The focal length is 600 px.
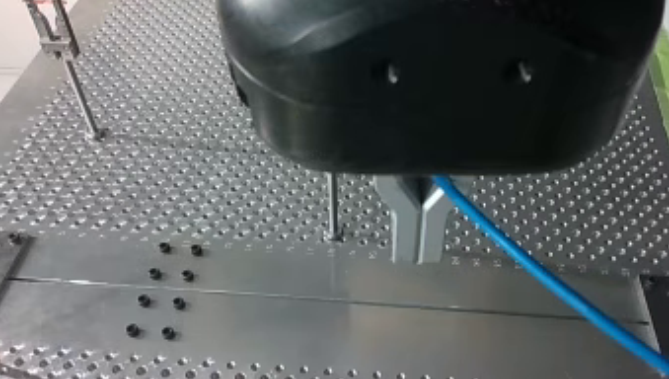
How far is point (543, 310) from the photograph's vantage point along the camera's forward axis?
1.717 feet

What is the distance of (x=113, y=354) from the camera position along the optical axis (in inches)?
19.92

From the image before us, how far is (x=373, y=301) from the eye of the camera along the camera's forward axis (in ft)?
1.753

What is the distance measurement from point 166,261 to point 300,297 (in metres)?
0.133

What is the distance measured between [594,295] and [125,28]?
27.15 inches

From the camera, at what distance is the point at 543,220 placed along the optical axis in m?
0.598

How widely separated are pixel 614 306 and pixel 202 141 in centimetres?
46.2

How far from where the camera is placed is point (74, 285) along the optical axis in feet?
1.818

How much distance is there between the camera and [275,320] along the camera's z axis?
0.523m

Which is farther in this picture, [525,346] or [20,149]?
[20,149]

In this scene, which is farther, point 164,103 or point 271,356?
point 164,103

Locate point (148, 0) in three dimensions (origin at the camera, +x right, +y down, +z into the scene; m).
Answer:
(-0.268, -0.273, 0.904)

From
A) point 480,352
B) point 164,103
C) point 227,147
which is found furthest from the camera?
point 164,103

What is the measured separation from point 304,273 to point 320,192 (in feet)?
0.345

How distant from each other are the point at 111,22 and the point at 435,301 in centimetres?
61.4

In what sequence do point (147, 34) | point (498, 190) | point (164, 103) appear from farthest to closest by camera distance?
point (147, 34)
point (164, 103)
point (498, 190)

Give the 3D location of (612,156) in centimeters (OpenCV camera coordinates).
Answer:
(31.3, -3.7, 66.2)

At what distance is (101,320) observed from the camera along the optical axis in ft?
1.731

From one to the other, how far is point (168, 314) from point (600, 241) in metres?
0.413

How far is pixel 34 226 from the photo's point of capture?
1.978ft

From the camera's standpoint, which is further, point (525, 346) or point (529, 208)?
point (529, 208)

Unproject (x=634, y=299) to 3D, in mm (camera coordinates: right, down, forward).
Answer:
(272, 99, 529)

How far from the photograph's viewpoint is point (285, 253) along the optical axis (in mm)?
574
